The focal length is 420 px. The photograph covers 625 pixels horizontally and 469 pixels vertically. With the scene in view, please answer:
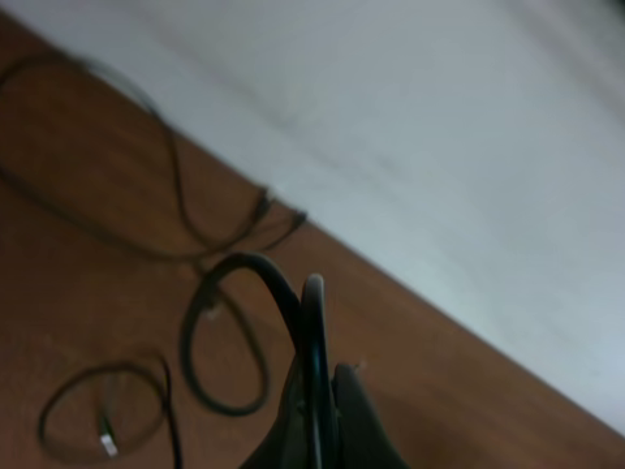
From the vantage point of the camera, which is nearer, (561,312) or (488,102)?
(488,102)

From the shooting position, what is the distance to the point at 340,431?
0.206ft

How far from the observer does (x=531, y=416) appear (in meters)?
0.641

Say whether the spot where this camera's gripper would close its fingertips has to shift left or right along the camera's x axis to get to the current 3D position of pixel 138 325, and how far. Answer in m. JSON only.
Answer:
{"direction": "left", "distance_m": 0.186}

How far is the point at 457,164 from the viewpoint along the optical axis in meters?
0.403

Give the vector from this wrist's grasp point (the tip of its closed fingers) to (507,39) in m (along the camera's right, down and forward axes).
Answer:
(0.135, -0.174, 0.200)

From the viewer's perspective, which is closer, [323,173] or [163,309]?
[163,309]

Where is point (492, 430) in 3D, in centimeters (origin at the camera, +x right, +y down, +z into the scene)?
(26.5, 28.8, 60.0)

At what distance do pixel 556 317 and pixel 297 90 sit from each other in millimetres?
430

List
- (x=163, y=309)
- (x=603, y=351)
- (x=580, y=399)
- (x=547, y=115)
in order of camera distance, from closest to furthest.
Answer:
(x=547, y=115) < (x=163, y=309) < (x=603, y=351) < (x=580, y=399)

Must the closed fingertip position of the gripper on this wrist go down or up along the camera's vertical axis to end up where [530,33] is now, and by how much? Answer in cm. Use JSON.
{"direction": "up", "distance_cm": 17.5}

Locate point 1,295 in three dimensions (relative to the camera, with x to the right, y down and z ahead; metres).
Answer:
(-0.290, 0.057, 0.411)

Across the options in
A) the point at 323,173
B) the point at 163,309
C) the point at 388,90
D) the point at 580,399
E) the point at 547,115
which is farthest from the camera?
the point at 580,399

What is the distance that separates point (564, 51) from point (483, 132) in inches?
3.54

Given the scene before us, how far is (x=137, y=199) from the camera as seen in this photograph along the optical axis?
1.624ft

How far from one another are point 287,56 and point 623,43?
0.860 feet

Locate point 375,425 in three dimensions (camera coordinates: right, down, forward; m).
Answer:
(0.010, 0.029, 0.064)

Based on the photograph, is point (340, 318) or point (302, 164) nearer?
point (302, 164)

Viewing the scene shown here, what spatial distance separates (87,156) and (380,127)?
327 millimetres

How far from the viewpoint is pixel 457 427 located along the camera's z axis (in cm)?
57.6

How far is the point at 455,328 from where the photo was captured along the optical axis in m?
0.632

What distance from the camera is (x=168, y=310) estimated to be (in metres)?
0.469

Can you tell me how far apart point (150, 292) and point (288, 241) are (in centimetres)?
17.9

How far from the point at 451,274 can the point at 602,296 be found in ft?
0.571

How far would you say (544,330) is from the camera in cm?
56.4

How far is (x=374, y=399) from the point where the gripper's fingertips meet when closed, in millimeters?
483

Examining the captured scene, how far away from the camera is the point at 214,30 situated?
0.398 meters
